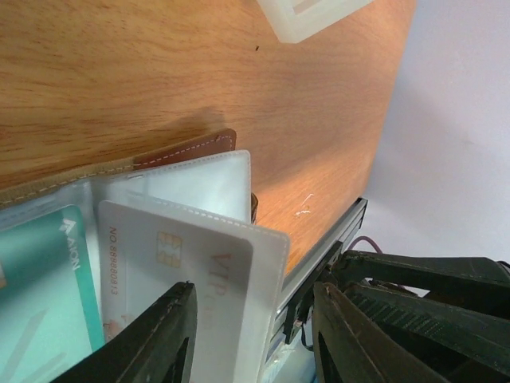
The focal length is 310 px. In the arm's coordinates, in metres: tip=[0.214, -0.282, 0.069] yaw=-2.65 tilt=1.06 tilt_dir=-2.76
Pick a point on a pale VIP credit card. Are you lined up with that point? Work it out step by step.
Pale VIP credit card: pixel (151, 251)
Spot straight below the gripper: (252, 298)
Offset right in the picture ≈ -0.007 m
Offset up in the picture ≈ 0.008 m
Picture right, in the arm's axes = (cos(yaw), sin(yaw)) = (cos(-2.65), sin(-2.65)) = (-0.882, -0.472)
Picture up, in the arm's axes = (-sin(yaw), cos(yaw)) = (0.472, -0.882)
Move = offset right · picture right + offset up · picture up = -0.007 · (-0.882, -0.472) + 0.008 · (0.472, -0.882) = (0.010, -0.004) m
New position = tip + move = (0.214, -0.282) + (0.010, -0.004) = (0.224, -0.286) m
Length of the move = √(0.010² + (-0.004)²) = 0.011 m
Lined up (within 0.02 m)? 0.011 < 0.02, so yes
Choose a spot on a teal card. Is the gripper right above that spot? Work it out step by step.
Teal card: pixel (50, 322)
Spot straight below the gripper: (252, 298)
Offset right in the picture ≈ -0.035 m
Offset up in the picture ≈ -0.005 m
Picture right, in the arm's axes = (cos(yaw), sin(yaw)) = (cos(-2.65), sin(-2.65)) = (-0.882, -0.472)
Picture up, in the arm's axes = (-sin(yaw), cos(yaw)) = (0.472, -0.882)
Move = offset right · picture right + offset up · picture up = -0.035 · (-0.882, -0.472) + (-0.005) · (0.472, -0.882) = (0.029, 0.021) m
New position = tip + move = (0.214, -0.282) + (0.029, 0.021) = (0.243, -0.261) m
Length of the move = √(0.029² + 0.021²) = 0.036 m
Lined up (within 0.02 m)? 0.036 ≥ 0.02, so no
